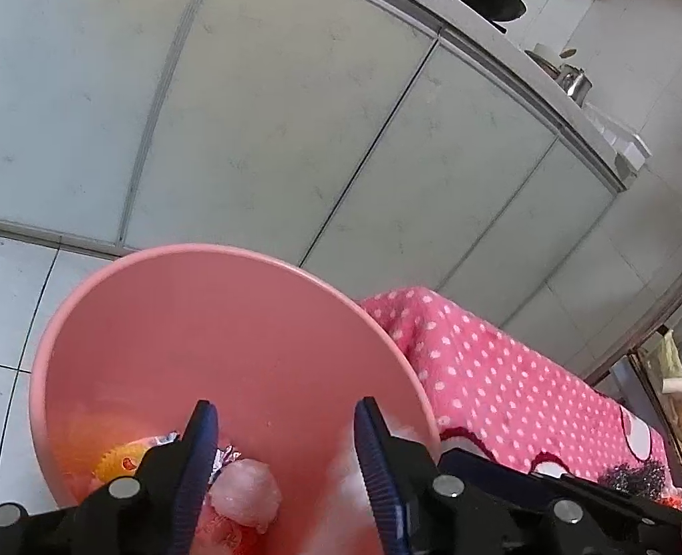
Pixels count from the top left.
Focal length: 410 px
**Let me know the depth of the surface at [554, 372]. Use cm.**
38.1

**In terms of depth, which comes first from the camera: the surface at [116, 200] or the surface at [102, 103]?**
surface at [102, 103]

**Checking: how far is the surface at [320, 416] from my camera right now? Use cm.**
29.7

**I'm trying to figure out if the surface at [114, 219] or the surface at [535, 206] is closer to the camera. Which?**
surface at [114, 219]

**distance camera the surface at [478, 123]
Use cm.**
76.9

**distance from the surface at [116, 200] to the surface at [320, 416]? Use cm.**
62.7

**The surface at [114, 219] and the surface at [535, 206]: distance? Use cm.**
97.9

